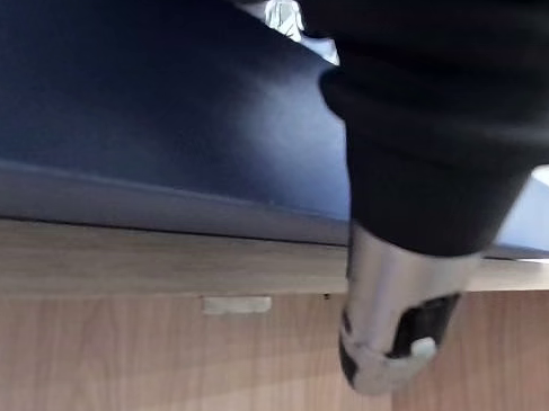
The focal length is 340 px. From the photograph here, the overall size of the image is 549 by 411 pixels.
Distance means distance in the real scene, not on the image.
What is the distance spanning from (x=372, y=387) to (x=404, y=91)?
0.234 ft

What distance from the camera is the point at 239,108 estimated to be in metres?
0.062

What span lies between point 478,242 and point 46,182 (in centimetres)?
6.0

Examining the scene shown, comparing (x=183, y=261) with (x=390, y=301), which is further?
(x=183, y=261)

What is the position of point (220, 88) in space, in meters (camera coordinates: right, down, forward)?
(-0.010, -0.023, 0.067)

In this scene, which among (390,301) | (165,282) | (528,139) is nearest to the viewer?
(528,139)

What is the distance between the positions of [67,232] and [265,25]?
0.186ft

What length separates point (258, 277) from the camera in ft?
0.355

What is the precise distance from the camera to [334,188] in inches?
2.88

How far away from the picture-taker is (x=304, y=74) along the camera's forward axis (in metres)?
0.069

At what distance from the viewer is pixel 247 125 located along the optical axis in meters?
0.062

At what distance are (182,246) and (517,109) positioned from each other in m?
0.084

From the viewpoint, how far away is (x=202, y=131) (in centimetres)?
6.5

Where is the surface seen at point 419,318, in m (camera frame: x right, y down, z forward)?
(0.028, 0.022, 0.065)

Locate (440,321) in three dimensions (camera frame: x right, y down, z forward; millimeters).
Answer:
(32, 23, 65)

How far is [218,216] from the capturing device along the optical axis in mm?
65

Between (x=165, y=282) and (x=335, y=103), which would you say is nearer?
(x=335, y=103)

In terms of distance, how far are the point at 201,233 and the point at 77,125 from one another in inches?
1.54

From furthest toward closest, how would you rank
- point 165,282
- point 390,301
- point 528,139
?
point 165,282, point 390,301, point 528,139

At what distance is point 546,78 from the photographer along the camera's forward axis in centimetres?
4.0

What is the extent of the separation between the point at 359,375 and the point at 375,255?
0.122 feet

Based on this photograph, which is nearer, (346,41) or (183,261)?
(346,41)

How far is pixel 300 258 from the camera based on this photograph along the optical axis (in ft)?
0.383
